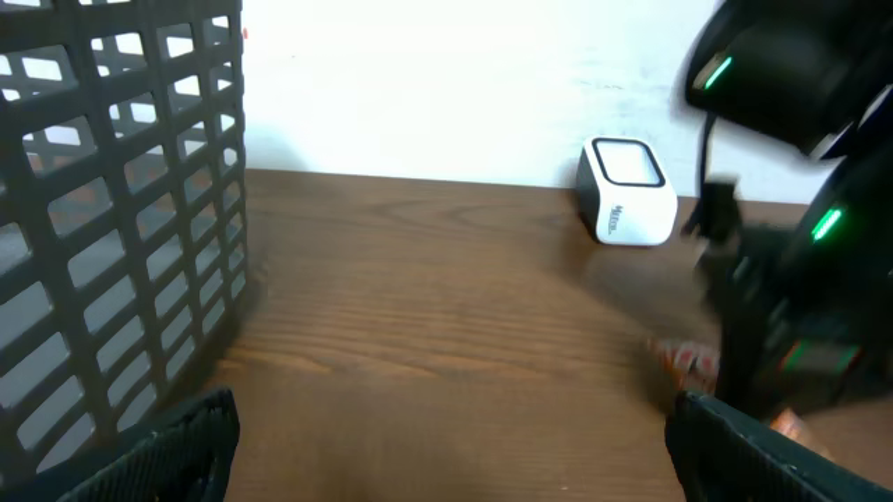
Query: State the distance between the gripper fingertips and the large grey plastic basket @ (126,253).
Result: roughly 6.6 inches
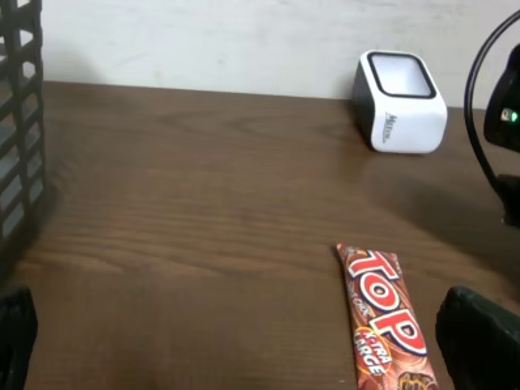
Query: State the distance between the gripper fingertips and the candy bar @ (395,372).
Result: roughly 8.0 inches
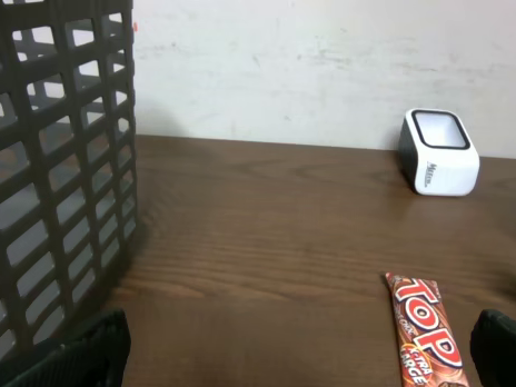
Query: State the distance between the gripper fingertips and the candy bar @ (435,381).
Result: roughly 8.1 inches
